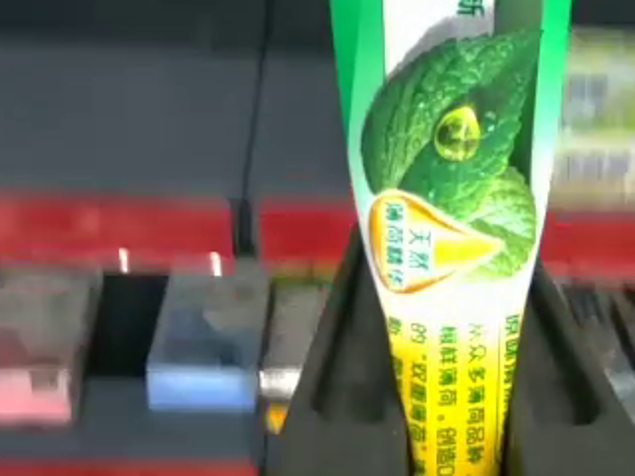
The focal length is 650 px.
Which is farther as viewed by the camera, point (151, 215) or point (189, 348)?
point (189, 348)

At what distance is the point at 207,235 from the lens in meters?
0.39

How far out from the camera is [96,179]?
1.268 feet

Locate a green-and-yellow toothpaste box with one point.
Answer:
[445,74]

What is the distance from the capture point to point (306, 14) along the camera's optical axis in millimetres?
522

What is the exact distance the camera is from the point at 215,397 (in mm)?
727

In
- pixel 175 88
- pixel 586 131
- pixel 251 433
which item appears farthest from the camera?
pixel 251 433

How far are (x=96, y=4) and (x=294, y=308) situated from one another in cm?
40.4

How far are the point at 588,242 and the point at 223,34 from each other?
30.2 centimetres

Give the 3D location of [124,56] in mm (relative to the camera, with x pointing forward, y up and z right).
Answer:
(475, 126, -136)

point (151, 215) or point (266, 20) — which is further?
point (266, 20)

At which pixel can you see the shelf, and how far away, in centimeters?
(6, 221), 38.6 centimeters

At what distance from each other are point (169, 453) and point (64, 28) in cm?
44.0

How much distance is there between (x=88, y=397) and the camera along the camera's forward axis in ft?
2.45

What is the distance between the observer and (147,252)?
39.1cm

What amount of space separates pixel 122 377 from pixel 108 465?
0.10m

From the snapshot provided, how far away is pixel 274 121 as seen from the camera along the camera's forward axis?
1.398 ft

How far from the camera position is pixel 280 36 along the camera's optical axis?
1.635ft

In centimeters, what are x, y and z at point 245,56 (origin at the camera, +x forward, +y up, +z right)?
(48.0, 12.9, -5.3)
